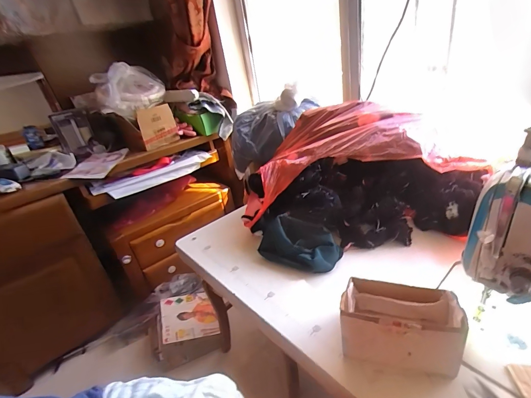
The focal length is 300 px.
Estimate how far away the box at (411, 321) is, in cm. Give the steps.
Edges: (339, 312), (467, 335)
Real size: about 16.2 cm
Apparent size = sqrt((467 - 339)^2 + (335 - 312)^2) = 130 px
Depth = focal length * real size / apparent size = 300 * 16.2 / 130 = 37.4 cm
